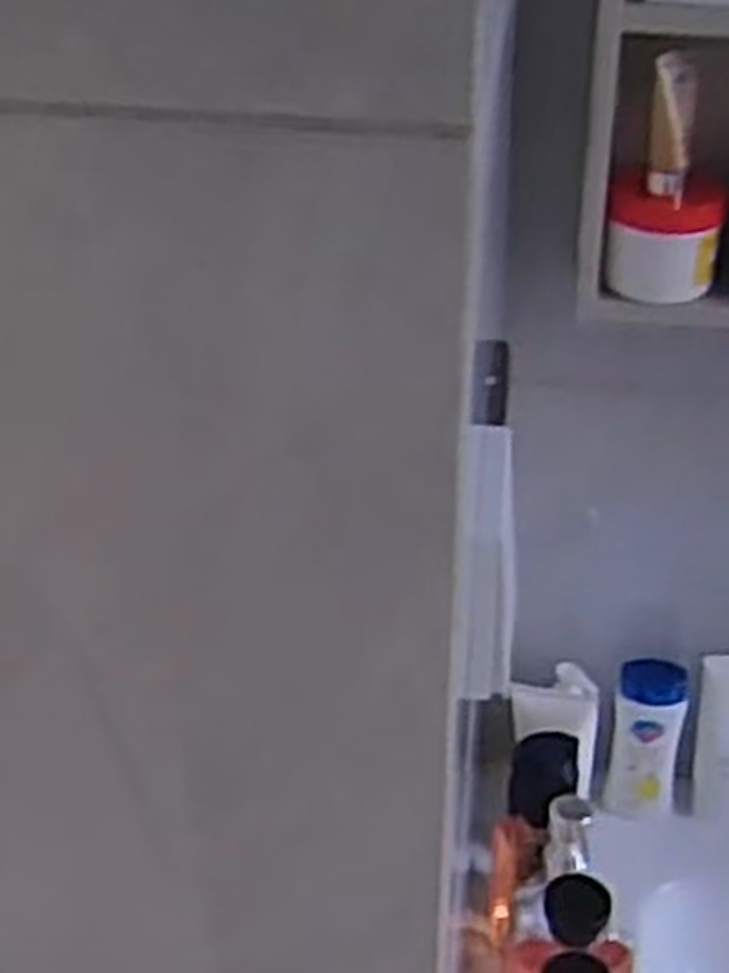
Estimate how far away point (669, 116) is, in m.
0.915
